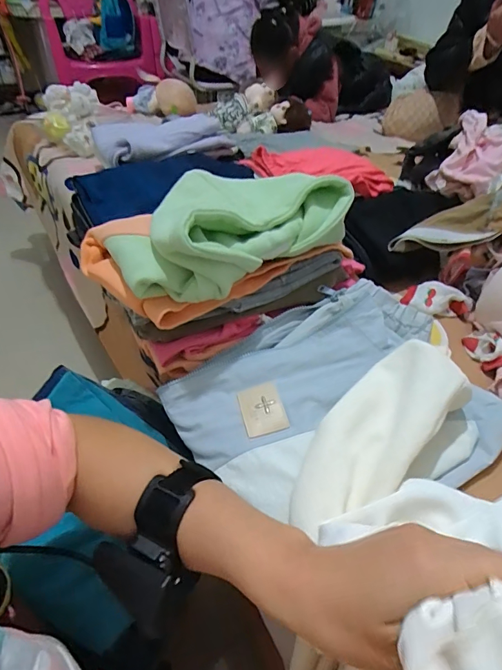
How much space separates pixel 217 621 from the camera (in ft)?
3.384

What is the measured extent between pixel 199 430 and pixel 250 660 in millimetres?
894

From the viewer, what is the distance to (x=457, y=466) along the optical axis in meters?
0.404

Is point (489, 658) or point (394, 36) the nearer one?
point (489, 658)

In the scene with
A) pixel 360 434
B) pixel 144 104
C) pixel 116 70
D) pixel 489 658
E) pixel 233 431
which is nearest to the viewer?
pixel 489 658

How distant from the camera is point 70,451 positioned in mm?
300

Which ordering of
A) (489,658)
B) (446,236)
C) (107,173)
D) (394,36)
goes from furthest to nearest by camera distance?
(394,36)
(107,173)
(446,236)
(489,658)

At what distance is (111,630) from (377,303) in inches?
18.34

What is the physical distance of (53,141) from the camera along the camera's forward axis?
1086 mm

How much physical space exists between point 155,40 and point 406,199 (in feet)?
6.683

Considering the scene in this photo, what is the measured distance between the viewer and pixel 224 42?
1.785 metres

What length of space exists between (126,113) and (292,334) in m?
1.112

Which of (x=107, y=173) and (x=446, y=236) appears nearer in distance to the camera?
(x=446, y=236)

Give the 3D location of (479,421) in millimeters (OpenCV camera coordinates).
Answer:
(245, 93, 435)

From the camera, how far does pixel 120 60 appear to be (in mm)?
2066

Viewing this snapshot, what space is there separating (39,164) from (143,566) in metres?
1.067

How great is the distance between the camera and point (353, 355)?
1.552 ft

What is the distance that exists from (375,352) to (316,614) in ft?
0.997

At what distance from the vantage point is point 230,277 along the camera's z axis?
0.456 meters

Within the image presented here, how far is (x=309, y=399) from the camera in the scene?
0.447 metres

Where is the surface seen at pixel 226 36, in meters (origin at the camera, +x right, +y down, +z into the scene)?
(-0.107, -1.288, 1.754)

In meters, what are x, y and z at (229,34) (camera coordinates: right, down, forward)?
(-0.089, -1.230, 1.664)

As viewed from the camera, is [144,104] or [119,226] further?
[144,104]
